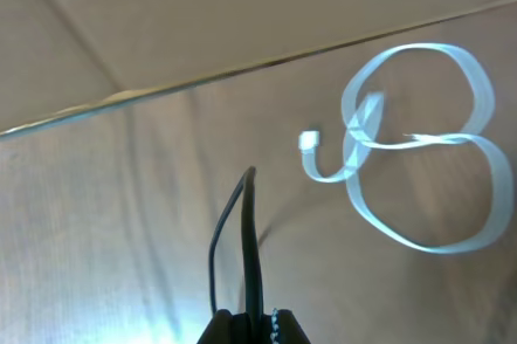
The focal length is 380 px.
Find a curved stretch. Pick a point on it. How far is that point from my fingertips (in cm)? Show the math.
Where the fingertips would meet: pixel (251, 332), depth ≈ 9.5 cm
Curved stretch: pixel (363, 117), depth ≈ 37.4 cm
Ahead = object depth - fingertip depth = 37.4 - 9.5 = 27.9 cm
Right of the fingertips ≈ 10.7 cm
Down from the fingertips ≈ -11.3 cm
Distance = √(ahead² + right² + down²) = √(27.9² + 10.7² + (-11.3)²) = 31.9 cm
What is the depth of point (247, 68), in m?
0.401
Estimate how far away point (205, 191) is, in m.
0.368
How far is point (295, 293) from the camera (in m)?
0.335
